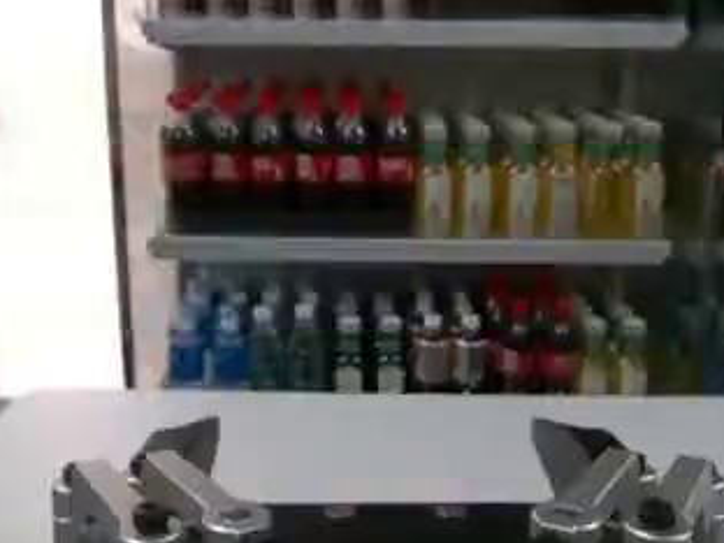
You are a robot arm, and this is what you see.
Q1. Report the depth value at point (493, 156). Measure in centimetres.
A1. 131.8

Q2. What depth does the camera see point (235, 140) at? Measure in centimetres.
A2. 127.2

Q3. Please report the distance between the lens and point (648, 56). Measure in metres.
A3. 1.540

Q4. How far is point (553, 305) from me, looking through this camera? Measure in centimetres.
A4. 136.6

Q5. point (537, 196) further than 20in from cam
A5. yes

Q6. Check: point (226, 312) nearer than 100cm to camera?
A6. no

